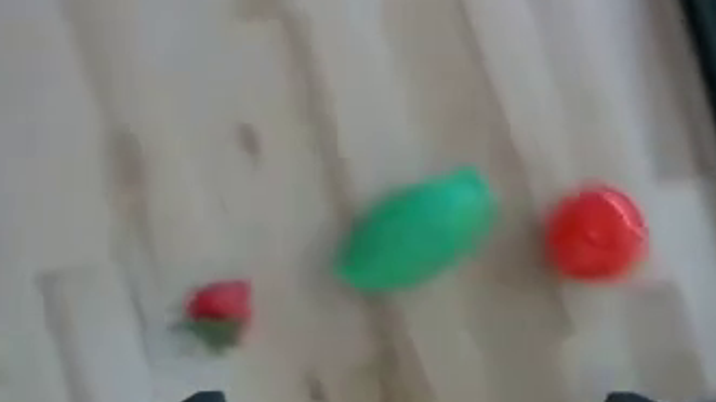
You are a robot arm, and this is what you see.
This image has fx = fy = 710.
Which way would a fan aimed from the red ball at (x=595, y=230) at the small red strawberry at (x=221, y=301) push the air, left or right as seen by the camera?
left
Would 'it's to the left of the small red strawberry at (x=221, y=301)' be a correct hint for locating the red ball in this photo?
no
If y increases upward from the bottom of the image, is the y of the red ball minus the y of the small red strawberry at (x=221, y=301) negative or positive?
positive
